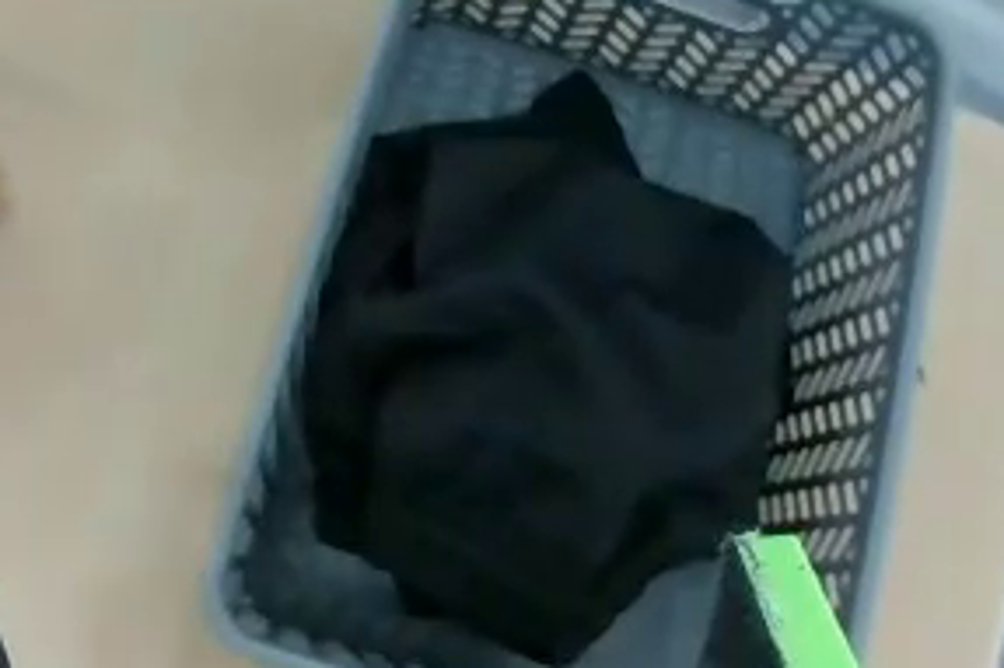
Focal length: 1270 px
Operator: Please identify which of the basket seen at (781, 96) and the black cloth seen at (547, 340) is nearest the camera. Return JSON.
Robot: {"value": "black cloth"}
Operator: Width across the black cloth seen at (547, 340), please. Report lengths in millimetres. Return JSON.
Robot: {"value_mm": 161}
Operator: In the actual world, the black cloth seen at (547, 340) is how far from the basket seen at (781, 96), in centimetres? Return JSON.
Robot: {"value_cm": 22.1}
